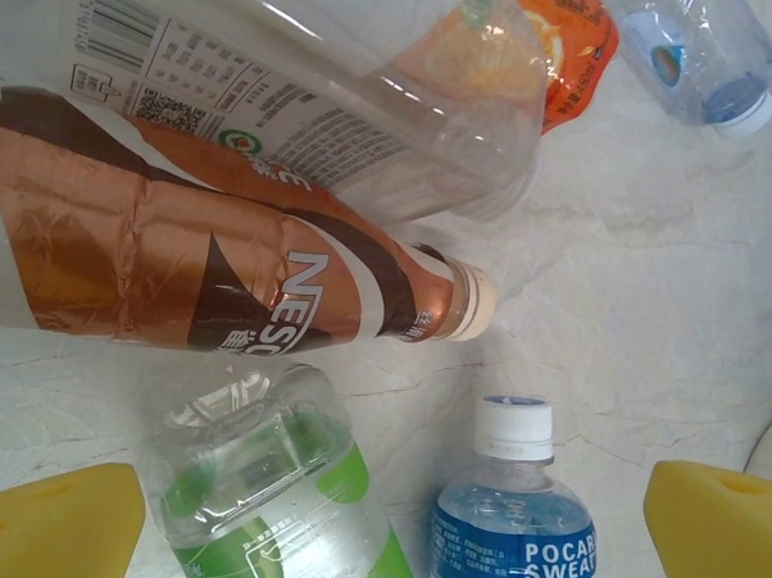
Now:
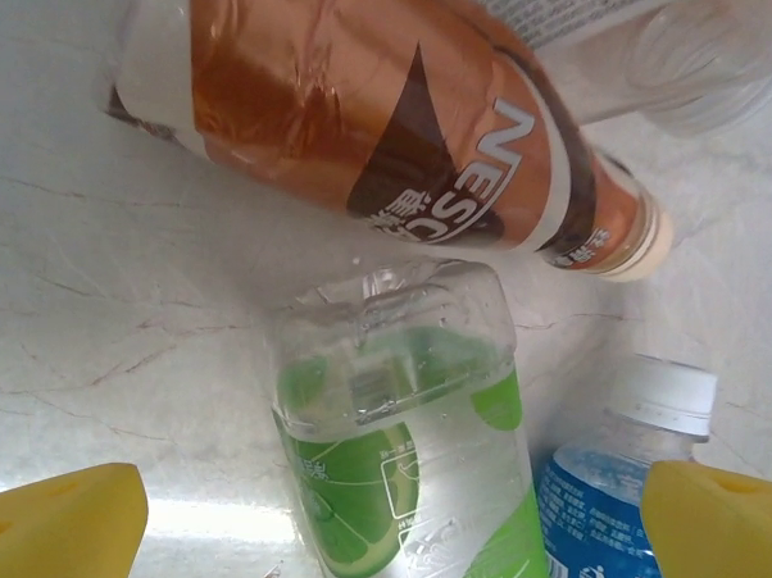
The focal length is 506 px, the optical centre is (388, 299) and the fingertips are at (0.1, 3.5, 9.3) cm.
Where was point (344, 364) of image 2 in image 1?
[200, 480]
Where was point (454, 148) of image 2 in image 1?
[261, 296]
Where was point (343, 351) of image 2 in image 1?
[198, 469]
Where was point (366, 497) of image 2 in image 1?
out of view
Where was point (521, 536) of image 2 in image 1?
out of view
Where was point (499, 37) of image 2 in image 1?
[288, 201]
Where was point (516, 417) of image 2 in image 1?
[361, 488]
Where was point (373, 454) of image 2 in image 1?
[237, 548]
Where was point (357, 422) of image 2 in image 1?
[217, 525]
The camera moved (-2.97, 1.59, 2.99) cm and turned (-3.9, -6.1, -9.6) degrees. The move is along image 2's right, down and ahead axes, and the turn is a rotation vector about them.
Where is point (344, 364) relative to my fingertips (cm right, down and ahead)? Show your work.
Same point in image 1: (200, 480)
Lens distortion: small
Without the rotation = (200, 480) rotated by (3.9, 6.1, 9.6) degrees = (239, 409)
Parallax in x = 239 - 344 = -105 px
Pixels from centre = 239 - 388 = -149 px
Depth = (focal length * move right - pixels from centre * move ahead) / parallax = (506 * (-2.97) - (-149) * 2.99) / (-105) = (-1502.82 - (-445.51)) / (-105) = -1057.31 / (-105) = 10.1 cm
Right of the camera = (x - centre x) * depth / focal length = (344 - 388) * 10.1 / 506 = -0.9 cm
Down from the camera = (y - centre y) * depth / focal length = (364 - 299) * 10.1 / 506 = 1.3 cm
From the fingertips = (right, down, depth) - fingertips = (-0.9, 1.3, 10.1) - (0.1, 3.5, 9.3) = (-1.0, -2.2, 0.8) cm
Would the fingertips close on that exact spot? no
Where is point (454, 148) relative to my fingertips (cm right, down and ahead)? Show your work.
Same point in image 1: (261, 296)
Lens distortion: small
Without the rotation = (261, 296) rotated by (3.9, 6.1, 9.6) degrees = (321, 246)
Parallax in x = 321 - 454 = -133 px
Pixels from centre = 321 - 388 = -67 px
Depth = (focal length * move right - pixels from centre * move ahead) / parallax = (506 * (-2.97) - (-67) * 2.99) / (-133) = (-1502.82 - (-200.33)) / (-133) = -1302.49 / (-133) = 9.8 cm
Right of the camera = (x - centre x) * depth / focal length = (454 - 388) * 9.8 / 506 = 1.3 cm
Down from the camera = (y - centre y) * depth / focal length = (148 - 299) * 9.8 / 506 = -2.9 cm
From the fingertips = (right, down, depth) - fingertips = (1.3, -2.9, 9.8) - (0.1, 3.5, 9.3) = (1.2, -6.4, 0.5) cm
Would the fingertips close on that exact spot? no
